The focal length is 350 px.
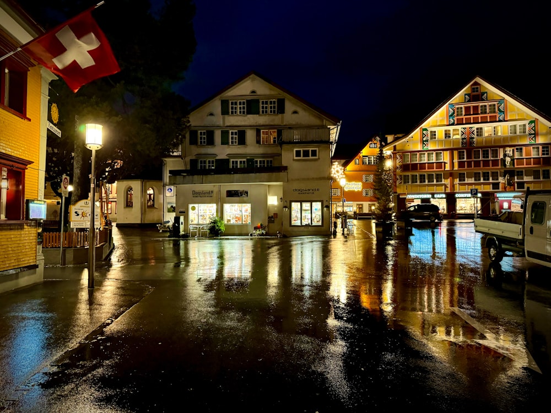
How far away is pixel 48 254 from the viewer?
1302 centimetres

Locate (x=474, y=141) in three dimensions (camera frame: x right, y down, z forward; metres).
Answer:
(26.73, -8.69, 46.47)

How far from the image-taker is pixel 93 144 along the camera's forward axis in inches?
355

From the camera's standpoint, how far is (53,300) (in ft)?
24.9

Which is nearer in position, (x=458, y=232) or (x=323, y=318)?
(x=323, y=318)

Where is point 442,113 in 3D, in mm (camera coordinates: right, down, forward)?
(22906, -12759, 47594)

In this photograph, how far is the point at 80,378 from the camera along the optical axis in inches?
160

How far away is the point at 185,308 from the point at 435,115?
49.5 meters

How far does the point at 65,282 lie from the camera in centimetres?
964

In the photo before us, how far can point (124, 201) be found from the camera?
44.2 meters

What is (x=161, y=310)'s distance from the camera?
6.86m

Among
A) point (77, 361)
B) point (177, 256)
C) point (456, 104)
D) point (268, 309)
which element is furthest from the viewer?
point (456, 104)

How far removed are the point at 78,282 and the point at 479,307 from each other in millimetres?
10002

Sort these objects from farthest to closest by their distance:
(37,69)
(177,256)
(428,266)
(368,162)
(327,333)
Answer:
1. (368,162)
2. (177,256)
3. (428,266)
4. (37,69)
5. (327,333)

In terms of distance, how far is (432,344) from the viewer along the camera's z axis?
5102 millimetres

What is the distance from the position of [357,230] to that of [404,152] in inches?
925

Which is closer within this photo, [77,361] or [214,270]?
[77,361]

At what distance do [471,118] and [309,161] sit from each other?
30.3 m

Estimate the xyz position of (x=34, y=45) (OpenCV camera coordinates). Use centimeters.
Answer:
(-480, -320, 690)

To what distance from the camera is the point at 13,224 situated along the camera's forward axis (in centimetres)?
868

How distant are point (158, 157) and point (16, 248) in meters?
22.9

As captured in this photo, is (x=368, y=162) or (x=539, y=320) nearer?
(x=539, y=320)

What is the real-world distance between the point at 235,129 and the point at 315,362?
93.5 feet
